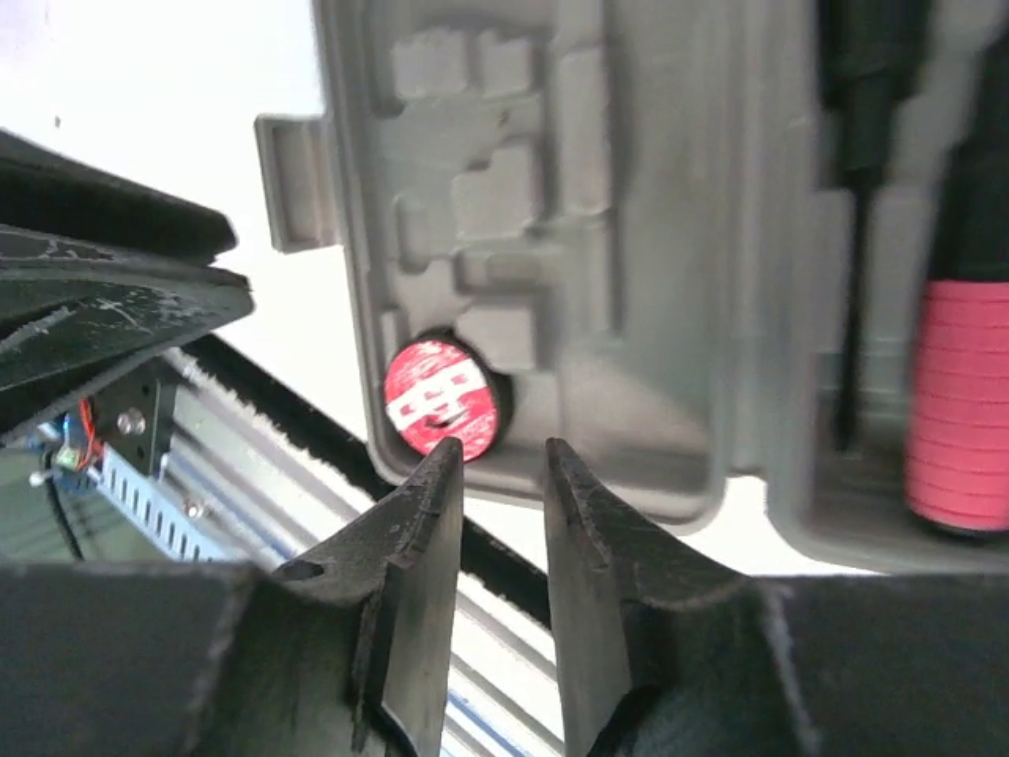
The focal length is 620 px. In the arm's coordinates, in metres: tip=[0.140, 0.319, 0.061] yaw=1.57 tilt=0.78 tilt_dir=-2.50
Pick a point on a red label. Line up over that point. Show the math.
Red label: at (439, 398)
Going straight down, the gripper lands at: (580, 393)
Offset right in the image ≈ -0.044 m
Offset up in the image ≈ -0.006 m
Image right, in the arm's axes = (cos(yaw), sin(yaw)) = (cos(1.57), sin(1.57)) = (0.001, 1.000)
Image up, in the arm's axes = (-sin(yaw), cos(yaw)) = (-1.000, 0.001)
Move = offset right * image right + offset up * image up = -0.044 * (0.001, 1.000) + (-0.006) * (-1.000, 0.001) = (0.006, -0.044) m
Target = tip + move = (0.140, 0.319) + (0.006, -0.044) = (0.146, 0.275) m
Length of the move = sqrt(0.006^2 + (-0.044)^2) = 0.044 m
Lined up before the move (within 0.02 m)? 0.044 >= 0.02, so no
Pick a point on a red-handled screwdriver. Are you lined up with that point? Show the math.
Red-handled screwdriver: at (957, 442)
Going straight down, the gripper lands at: (580, 393)
Offset right in the image ≈ 0.093 m
Offset up in the image ≈ 0.010 m (measured in the arm's xy plane; from this camera angle, the point appears below the landing spot)
Image right, in the arm's axes = (cos(yaw), sin(yaw)) = (cos(1.57), sin(1.57)) = (0.001, 1.000)
Image up, in the arm's axes = (-sin(yaw), cos(yaw)) = (-1.000, 0.001)
Move = offset right * image right + offset up * image up = 0.093 * (0.001, 1.000) + 0.010 * (-1.000, 0.001) = (-0.010, 0.093) m
Target = tip + move = (0.140, 0.319) + (-0.010, 0.093) = (0.130, 0.412) m
Length of the move = sqrt((-0.010)^2 + 0.093^2) = 0.094 m
Lined up (within 0.02 m)? 0.094 >= 0.02, so no
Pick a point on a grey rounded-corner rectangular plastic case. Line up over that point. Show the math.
Grey rounded-corner rectangular plastic case: at (579, 185)
Going straight down, the gripper lands at: (580, 393)
Offset right in the image ≈ -0.001 m
Offset up in the image ≈ 0.061 m
Image right, in the arm's axes = (cos(yaw), sin(yaw)) = (cos(1.57), sin(1.57)) = (0.001, 1.000)
Image up, in the arm's axes = (-sin(yaw), cos(yaw)) = (-1.000, 0.001)
Move = offset right * image right + offset up * image up = -0.001 * (0.001, 1.000) + 0.061 * (-1.000, 0.001) = (-0.061, -0.001) m
Target = tip + move = (0.140, 0.319) + (-0.061, -0.001) = (0.079, 0.318) m
Length of the move = sqrt((-0.061)^2 + (-0.001)^2) = 0.061 m
Lined up before the move (within 0.02 m)? 0.061 >= 0.02, so no
